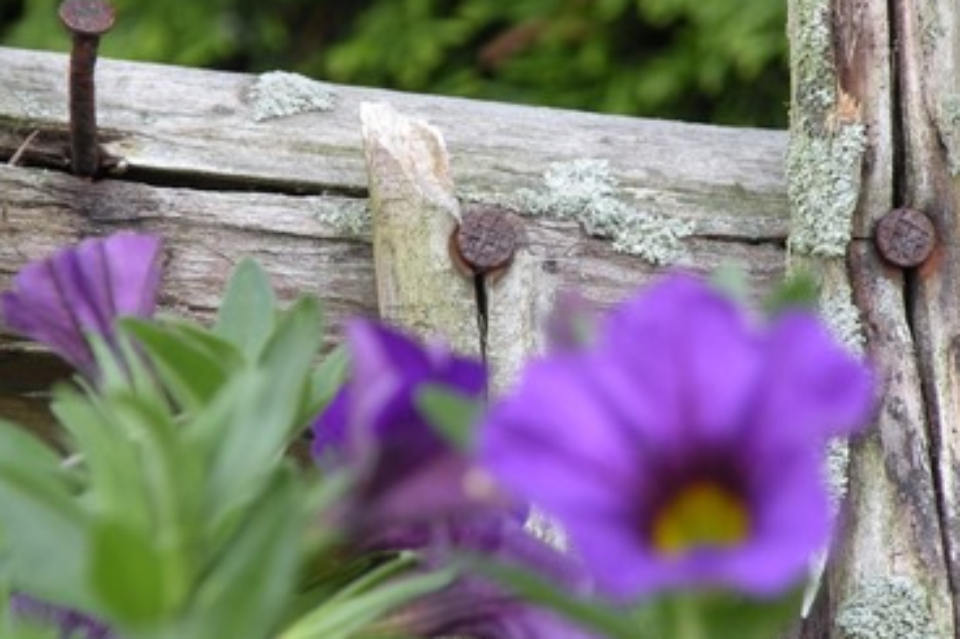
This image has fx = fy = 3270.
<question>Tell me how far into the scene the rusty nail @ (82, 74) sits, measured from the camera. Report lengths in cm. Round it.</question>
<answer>That's 53 centimeters.</answer>
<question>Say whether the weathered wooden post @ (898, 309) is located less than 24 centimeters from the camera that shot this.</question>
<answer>no</answer>
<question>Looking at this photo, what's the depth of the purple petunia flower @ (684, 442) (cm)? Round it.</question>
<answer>Looks like 32 centimeters.</answer>
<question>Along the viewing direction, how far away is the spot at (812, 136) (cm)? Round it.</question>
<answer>The depth is 54 centimeters.</answer>
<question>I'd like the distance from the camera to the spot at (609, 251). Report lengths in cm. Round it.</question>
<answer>About 56 centimeters.</answer>
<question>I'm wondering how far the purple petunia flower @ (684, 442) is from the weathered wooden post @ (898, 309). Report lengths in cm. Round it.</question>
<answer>I'd say 21 centimeters.</answer>
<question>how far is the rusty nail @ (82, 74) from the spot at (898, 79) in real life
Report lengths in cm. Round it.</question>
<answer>Close to 13 centimeters.</answer>
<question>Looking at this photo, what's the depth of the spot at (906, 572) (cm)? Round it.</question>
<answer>Its depth is about 52 centimeters.</answer>
